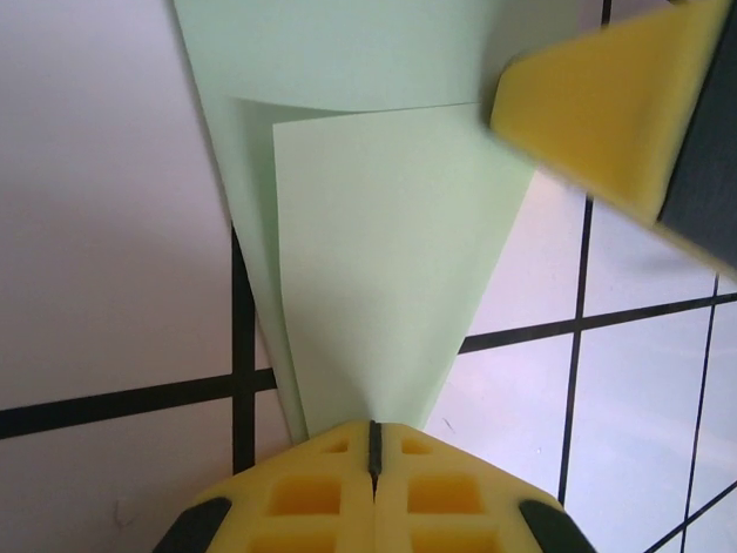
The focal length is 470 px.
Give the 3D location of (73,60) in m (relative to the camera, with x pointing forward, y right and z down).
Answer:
(0.060, -0.039, -0.028)

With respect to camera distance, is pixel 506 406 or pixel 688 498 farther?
pixel 688 498

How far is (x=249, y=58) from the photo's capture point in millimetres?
73

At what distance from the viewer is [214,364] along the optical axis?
76 mm

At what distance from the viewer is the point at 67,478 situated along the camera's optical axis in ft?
0.216

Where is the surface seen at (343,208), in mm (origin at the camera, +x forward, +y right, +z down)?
(86, -5, -13)

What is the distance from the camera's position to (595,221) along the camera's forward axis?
0.133m

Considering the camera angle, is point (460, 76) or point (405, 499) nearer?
point (405, 499)

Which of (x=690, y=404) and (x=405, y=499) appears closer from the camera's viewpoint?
(x=405, y=499)

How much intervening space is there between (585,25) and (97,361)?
134 millimetres

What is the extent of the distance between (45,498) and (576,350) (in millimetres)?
129

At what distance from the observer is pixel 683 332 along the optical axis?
178 millimetres

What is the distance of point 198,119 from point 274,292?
0.030 meters

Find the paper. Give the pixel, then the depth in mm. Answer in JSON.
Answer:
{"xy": [383, 251], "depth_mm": 92}

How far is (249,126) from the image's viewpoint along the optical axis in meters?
0.074

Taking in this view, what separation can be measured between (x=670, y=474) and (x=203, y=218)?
0.686 feet

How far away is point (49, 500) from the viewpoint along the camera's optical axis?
65 mm

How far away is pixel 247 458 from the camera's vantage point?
0.081 metres
